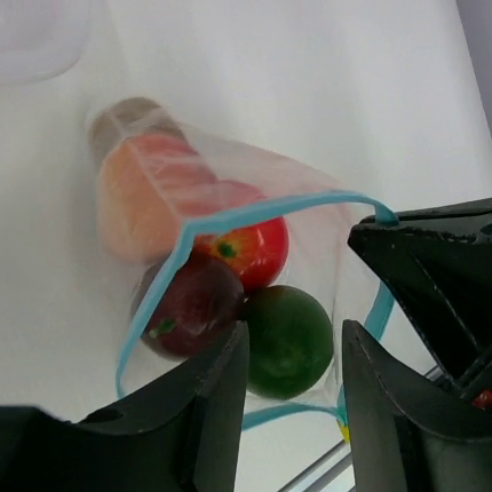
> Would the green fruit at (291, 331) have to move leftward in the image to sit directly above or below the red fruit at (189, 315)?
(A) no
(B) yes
B
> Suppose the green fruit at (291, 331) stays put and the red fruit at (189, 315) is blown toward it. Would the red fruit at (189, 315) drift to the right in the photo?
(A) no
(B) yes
B
